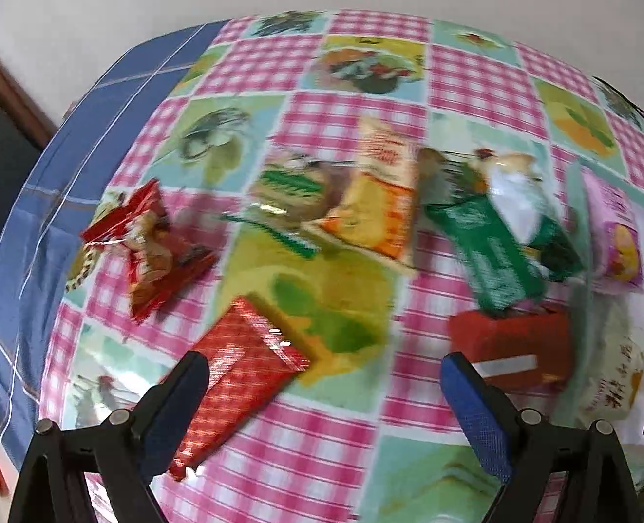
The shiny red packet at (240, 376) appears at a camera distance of 6.1 inches.
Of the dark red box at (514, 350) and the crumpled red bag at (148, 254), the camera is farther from the crumpled red bag.
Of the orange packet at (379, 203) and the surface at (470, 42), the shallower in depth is the orange packet at (379, 203).
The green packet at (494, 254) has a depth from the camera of 5.8 inches.
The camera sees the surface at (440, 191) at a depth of 7.6 inches.
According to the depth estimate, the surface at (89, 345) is 7.1 inches from the camera.
